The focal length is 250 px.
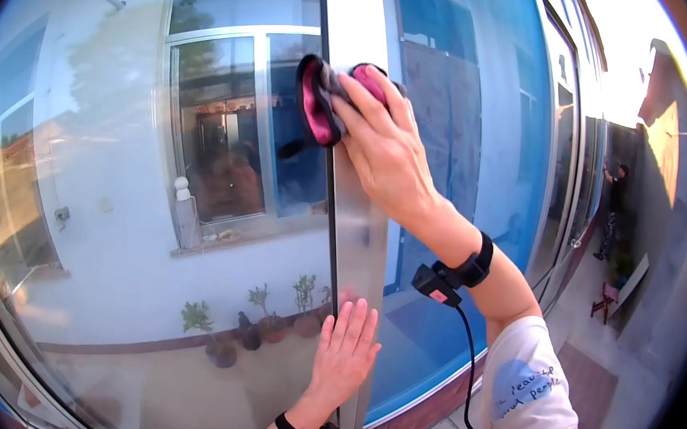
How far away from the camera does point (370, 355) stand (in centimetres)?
32.3

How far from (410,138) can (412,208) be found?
6.5cm

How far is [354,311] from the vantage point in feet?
1.02

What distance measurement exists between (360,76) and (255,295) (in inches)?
62.10

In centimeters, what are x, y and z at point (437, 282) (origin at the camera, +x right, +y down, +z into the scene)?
(11.0, 7.9, 26.9)

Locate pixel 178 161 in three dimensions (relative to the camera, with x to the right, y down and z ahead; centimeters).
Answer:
(-96.9, -31.6, 122.0)

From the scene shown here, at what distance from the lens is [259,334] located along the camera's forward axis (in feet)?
4.96

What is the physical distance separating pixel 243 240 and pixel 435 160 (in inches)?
62.17

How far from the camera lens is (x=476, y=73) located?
1.96 meters

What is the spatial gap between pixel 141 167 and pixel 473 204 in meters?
3.43

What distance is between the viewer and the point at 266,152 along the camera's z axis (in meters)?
1.44

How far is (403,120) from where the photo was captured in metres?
0.22

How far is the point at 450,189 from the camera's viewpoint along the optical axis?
2.11 m

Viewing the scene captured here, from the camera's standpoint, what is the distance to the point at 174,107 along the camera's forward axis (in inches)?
43.26

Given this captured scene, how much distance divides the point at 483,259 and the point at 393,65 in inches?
65.75

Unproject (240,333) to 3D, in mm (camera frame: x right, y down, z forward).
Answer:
(-674, 791, 1428)

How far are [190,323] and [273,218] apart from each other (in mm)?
867

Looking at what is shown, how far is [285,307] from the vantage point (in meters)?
1.62
